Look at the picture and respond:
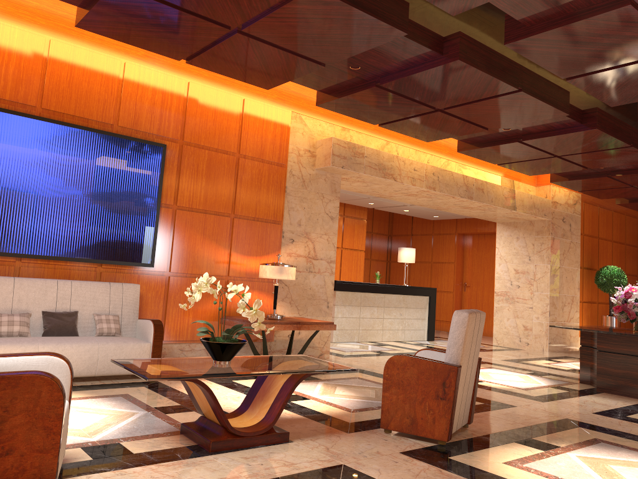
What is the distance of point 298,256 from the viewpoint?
7827mm

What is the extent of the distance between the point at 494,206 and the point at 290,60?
6.14 meters

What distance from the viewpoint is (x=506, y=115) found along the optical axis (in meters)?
6.76

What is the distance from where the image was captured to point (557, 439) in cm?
434

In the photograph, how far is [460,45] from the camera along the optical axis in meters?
5.28

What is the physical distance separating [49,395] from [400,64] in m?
4.50

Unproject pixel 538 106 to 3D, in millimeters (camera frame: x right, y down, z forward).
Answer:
(2545, -1279, 6399)

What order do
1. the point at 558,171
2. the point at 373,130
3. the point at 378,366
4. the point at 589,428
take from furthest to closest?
the point at 558,171 → the point at 373,130 → the point at 378,366 → the point at 589,428

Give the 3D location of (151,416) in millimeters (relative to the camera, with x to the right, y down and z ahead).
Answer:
(-1267, 1504, 4164)

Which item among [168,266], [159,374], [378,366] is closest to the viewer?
[159,374]

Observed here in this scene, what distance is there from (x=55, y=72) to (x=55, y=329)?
268 centimetres

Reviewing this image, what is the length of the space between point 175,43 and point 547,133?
16.7 feet

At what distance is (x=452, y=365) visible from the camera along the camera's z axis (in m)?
3.95

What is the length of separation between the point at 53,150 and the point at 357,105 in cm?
347

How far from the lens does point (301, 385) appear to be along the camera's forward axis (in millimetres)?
5858

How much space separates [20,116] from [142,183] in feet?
4.60

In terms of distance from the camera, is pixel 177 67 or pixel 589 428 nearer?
pixel 589 428

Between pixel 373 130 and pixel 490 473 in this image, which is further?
pixel 373 130

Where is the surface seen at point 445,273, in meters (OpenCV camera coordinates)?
(3.48, 1.55, 15.23)

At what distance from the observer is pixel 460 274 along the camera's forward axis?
1509 cm

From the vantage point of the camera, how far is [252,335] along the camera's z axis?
285 inches

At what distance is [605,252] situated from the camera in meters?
14.0

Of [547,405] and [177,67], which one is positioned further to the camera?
[177,67]
